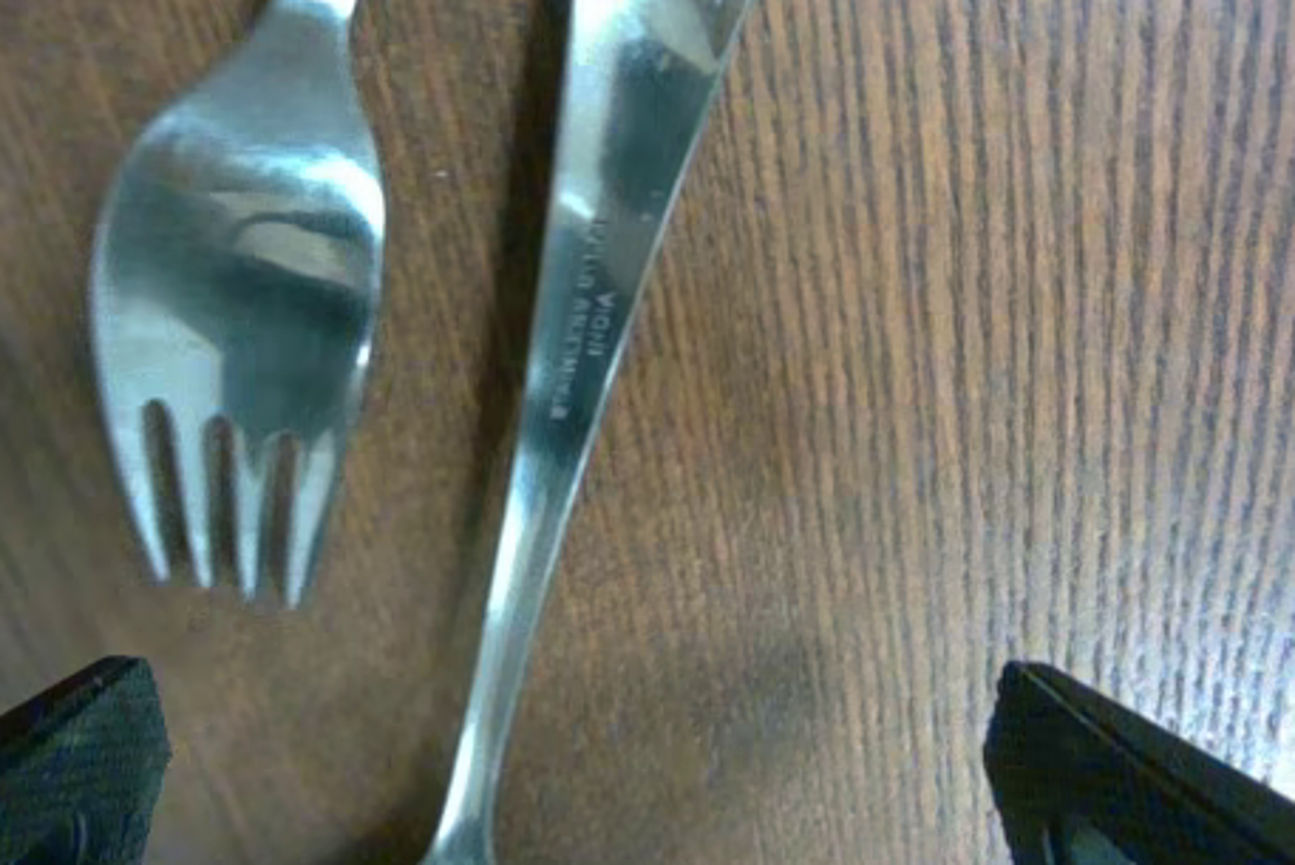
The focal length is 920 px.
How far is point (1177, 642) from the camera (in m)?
0.118
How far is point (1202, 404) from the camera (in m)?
0.106
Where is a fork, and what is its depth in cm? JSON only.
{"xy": [236, 285], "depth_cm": 8.7}
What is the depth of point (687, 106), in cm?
9.3
